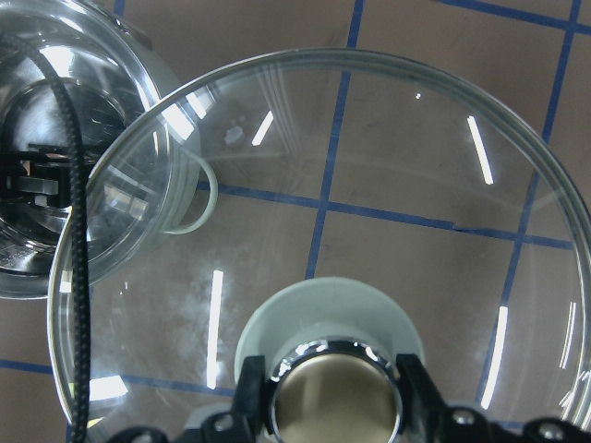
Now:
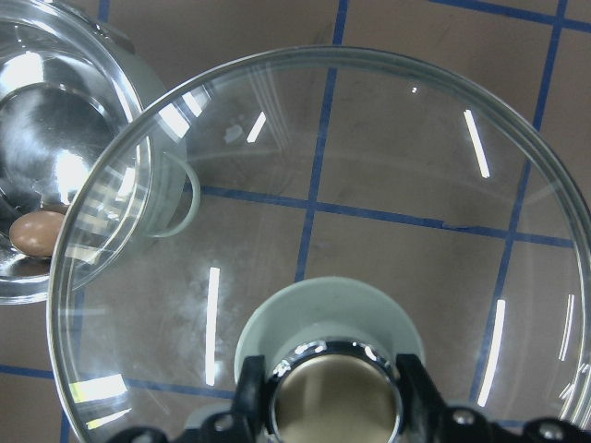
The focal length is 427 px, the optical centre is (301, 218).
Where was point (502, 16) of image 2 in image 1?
[516, 20]
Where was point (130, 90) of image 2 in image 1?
[150, 86]
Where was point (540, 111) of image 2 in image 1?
[551, 117]
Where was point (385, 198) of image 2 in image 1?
[396, 199]
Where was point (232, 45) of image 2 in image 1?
[247, 44]
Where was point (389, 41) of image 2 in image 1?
[403, 42]
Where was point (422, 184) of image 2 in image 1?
[433, 185]
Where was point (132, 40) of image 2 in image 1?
[148, 36]
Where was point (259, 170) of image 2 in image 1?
[273, 168]
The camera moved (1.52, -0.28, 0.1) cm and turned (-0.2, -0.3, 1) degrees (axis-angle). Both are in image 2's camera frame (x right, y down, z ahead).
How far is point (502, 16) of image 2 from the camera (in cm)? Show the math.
Match in image 1: (516, 20)
Lens distortion: small
Without the rotation = (516, 20) rotated by (0.2, 0.3, -1) degrees = (516, 14)
Shift in x = 516 - 502 = 14 px
Pixels from centre = 516 - 301 = 215 px
Depth = (focal length · move right - pixels from centre · move ahead) / shift = (427 · 1.52 - 215 · 0.1) / 14 = (649.04 - 21.5) / 14 = 627.54 / 14 = 44.8 cm
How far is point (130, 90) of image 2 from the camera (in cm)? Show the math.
Match in image 1: (150, 86)
Lens distortion: small
Without the rotation = (150, 86) rotated by (0.2, 0.3, -1) degrees = (150, 87)
Shift in x = 150 - 130 = 20 px
Pixels from centre = 150 - 301 = -151 px
Depth = (focal length · move right - pixels from centre · move ahead) / shift = (427 · 1.52 - (-151) · 0.1) / 20 = (649.04 - (-15.1)) / 20 = 664.14 / 20 = 33.2 cm
